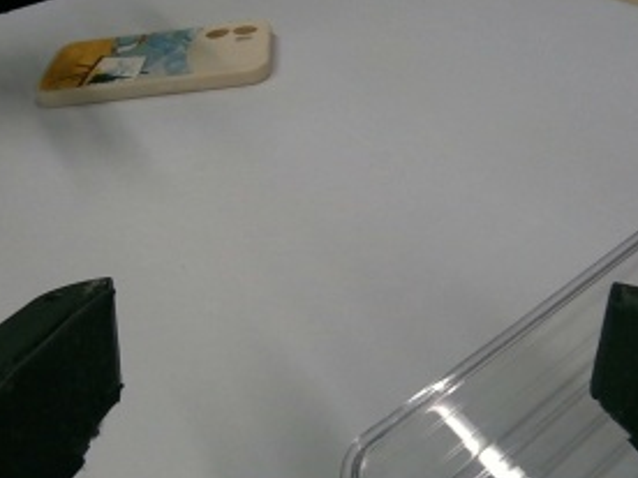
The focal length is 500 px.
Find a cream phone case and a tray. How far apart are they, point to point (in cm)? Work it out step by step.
Cream phone case: at (213, 56), depth ≈ 35.3 cm
Tray: at (500, 458), depth ≈ 16.4 cm
Difference across the image ≈ 24.4 cm
Depth difference = 35.3 − 16.4 = 18.9 cm
Straight-line distance = √(difference across the image² + depth difference²) = √(24.4² + 18.9²) = 30.9 cm
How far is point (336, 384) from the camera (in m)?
0.19
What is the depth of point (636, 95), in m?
0.28
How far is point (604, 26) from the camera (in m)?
0.33
